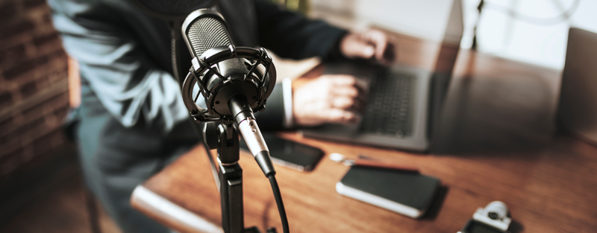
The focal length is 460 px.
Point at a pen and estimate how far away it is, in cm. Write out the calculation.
Pixel: (372, 163)
Endpoints: (330, 157), (418, 170)
Size in pixels = √((418 − 330)² + (170 − 157)²) = 89 px
True size ≈ 12.9 cm
Depth = focal length × true size ÷ size in pixels = 460 × 12.9 ÷ 89 = 66.7 cm
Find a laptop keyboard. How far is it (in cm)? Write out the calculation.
Pixel: (389, 105)
Endpoints: (383, 135), (395, 74)
Size in pixels = √((395 − 383)² + (135 − 74)²) = 62 px
True size ≈ 11.8 cm
Depth = focal length × true size ÷ size in pixels = 460 × 11.8 ÷ 62 = 87.5 cm
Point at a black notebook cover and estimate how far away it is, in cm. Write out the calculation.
Pixel: (390, 189)
Endpoints: (339, 182), (433, 196)
Size in pixels = √((433 − 339)² + (196 − 182)²) = 95 px
True size ≈ 13.1 cm
Depth = focal length × true size ÷ size in pixels = 460 × 13.1 ÷ 95 = 63.4 cm
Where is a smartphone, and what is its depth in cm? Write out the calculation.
Pixel: (290, 152)
Endpoints: (239, 140), (319, 161)
Size in pixels = √((319 − 239)² + (161 − 140)²) = 83 px
True size ≈ 12.6 cm
Depth = focal length × true size ÷ size in pixels = 460 × 12.6 ÷ 83 = 69.8 cm
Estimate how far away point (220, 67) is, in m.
0.387
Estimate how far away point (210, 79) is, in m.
0.386
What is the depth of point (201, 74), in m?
0.384
